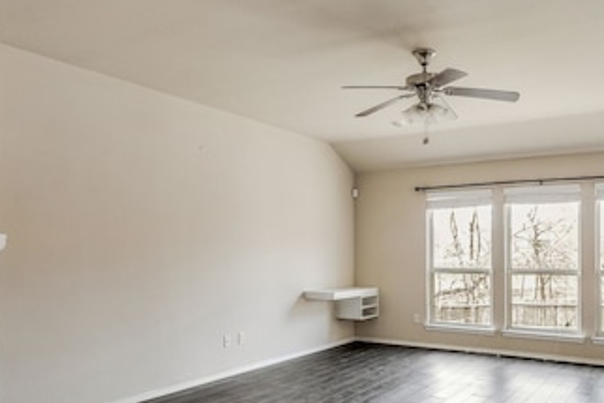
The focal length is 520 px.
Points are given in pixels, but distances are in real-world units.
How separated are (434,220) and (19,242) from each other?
5.15 m

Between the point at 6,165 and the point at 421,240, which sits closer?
the point at 6,165

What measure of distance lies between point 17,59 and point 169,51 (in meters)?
1.07

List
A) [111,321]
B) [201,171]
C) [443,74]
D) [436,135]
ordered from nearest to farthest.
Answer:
[443,74]
[111,321]
[201,171]
[436,135]

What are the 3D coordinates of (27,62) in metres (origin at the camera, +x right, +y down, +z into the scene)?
(-1.98, -0.98, 4.18)

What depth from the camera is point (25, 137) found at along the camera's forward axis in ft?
13.5

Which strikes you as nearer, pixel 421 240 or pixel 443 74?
pixel 443 74

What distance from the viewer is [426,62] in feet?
13.0

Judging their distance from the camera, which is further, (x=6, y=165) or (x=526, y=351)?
(x=526, y=351)

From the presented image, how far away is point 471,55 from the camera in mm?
3939

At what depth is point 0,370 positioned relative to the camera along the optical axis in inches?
148

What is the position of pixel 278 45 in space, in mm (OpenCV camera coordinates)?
(-143, -1088, 3924)

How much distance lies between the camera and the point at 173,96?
5229 millimetres

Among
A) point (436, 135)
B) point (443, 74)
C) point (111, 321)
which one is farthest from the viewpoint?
point (436, 135)

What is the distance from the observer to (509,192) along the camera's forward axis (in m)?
6.64

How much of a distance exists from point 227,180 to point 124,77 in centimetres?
150

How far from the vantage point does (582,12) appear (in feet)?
10.5

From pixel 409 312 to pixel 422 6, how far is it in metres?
4.99

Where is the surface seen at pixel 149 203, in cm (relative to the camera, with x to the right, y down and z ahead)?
(-136, 4, 493)

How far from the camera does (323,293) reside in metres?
6.68

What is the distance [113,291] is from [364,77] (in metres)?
2.80

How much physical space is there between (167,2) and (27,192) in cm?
180

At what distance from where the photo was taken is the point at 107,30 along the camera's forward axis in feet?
12.4
